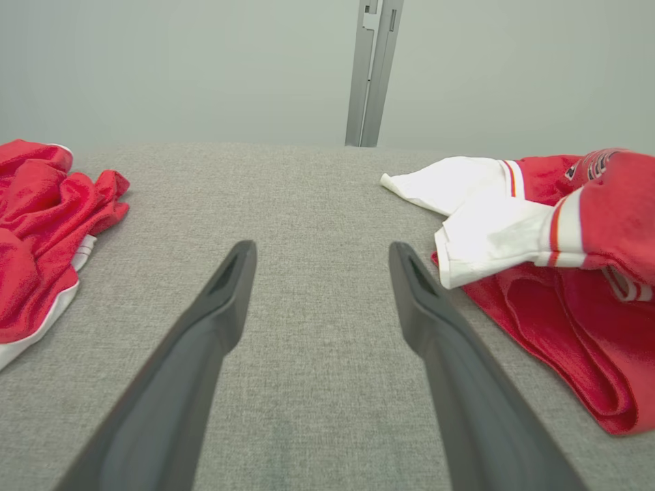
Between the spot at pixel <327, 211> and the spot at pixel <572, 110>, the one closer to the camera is the spot at pixel <327, 211>.
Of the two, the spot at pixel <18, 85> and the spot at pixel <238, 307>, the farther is the spot at pixel <18, 85>.
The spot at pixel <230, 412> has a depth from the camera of 16 cm.
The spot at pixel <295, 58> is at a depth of 62 cm.
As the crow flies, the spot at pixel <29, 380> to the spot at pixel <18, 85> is 75 cm.
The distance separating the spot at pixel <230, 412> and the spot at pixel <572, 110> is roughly 87 cm.
